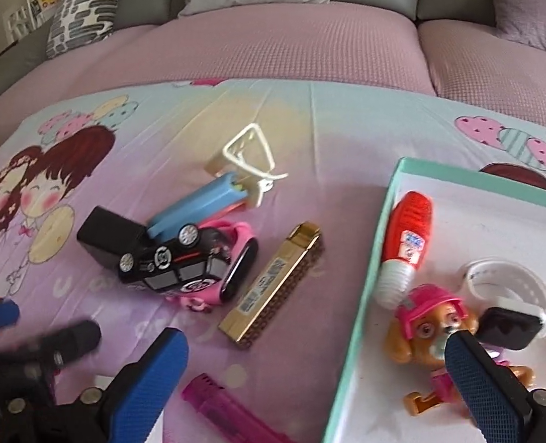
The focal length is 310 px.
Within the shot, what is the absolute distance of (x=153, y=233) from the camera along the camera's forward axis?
18.2 cm

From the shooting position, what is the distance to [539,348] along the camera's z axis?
118 mm

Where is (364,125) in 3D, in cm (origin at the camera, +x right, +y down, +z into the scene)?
(8.1, -8.8, 26.2)

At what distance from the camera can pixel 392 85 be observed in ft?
1.179

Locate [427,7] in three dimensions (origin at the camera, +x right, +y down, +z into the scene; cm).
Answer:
(40.0, -61.1, 62.8)

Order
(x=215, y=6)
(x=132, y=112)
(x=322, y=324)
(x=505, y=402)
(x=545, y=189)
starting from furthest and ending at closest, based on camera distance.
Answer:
(x=215, y=6) → (x=132, y=112) → (x=545, y=189) → (x=322, y=324) → (x=505, y=402)

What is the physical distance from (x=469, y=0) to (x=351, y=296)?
86.9 cm

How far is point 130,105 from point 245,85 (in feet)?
0.508

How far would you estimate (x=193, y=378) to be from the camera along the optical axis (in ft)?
0.501

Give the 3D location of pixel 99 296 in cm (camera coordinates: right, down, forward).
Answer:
(-12.8, 5.1, 19.4)

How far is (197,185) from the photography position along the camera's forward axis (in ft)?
0.795

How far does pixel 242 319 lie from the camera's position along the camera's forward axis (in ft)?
0.503

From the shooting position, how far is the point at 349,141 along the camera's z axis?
0.249 m

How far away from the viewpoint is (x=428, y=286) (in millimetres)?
128

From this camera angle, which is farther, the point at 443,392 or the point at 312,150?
the point at 312,150

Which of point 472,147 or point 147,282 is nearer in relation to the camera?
point 147,282

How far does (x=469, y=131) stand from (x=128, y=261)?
0.303 meters

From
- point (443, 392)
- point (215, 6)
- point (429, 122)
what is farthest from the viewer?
point (215, 6)

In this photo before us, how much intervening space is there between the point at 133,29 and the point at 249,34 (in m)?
0.648

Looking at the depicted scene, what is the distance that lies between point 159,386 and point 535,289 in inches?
7.32

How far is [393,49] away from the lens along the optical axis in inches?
16.45

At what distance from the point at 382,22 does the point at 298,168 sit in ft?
1.683

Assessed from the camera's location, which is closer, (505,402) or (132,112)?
(505,402)
